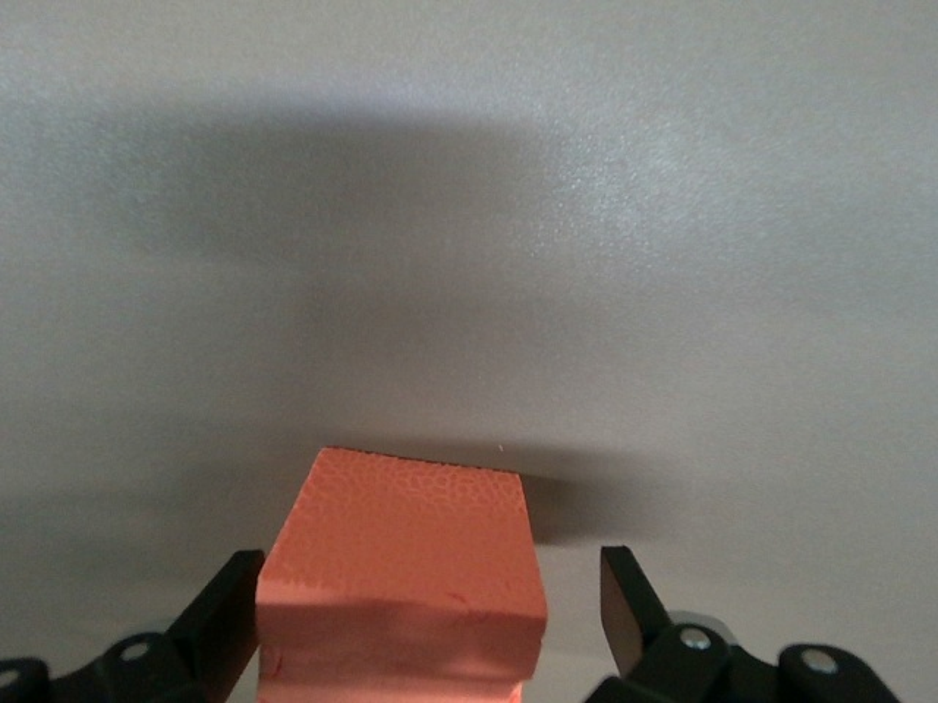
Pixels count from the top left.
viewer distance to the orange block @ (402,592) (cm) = 11.9
